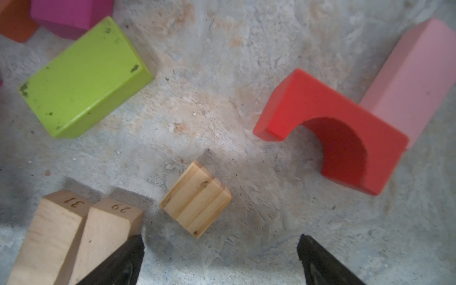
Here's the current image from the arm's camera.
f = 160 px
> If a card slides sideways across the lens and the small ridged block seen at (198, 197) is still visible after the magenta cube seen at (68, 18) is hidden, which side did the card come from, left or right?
left
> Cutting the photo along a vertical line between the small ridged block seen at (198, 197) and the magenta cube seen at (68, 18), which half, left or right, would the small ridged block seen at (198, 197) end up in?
right
